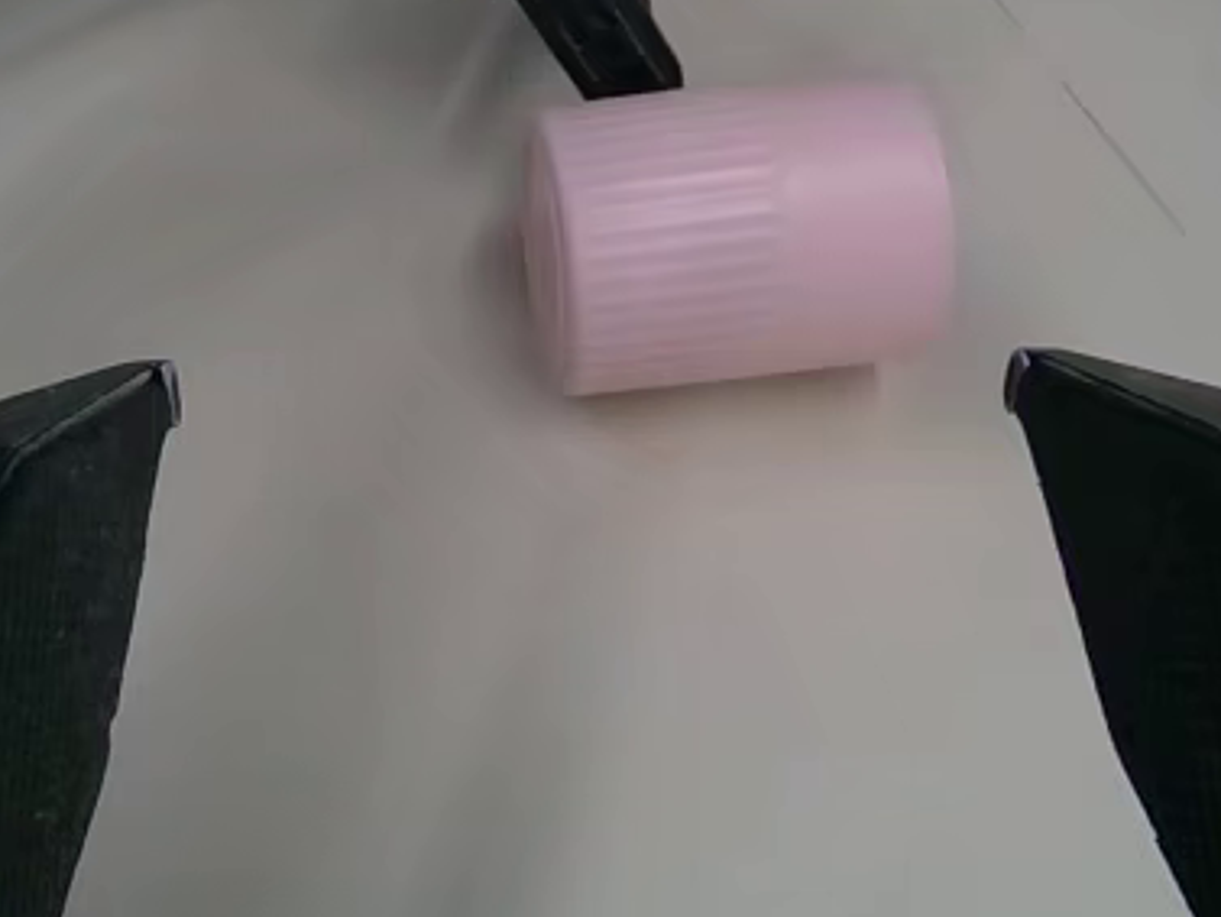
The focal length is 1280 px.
Operator: would the mug be more than 0.037 meters across
(yes/no)
Robot: yes
Operator: Give me the depth of the mug. [m] Number only.
Robot: 0.291
Operator: Before I go further, how long is the mug? [m] Number only.
Robot: 0.101
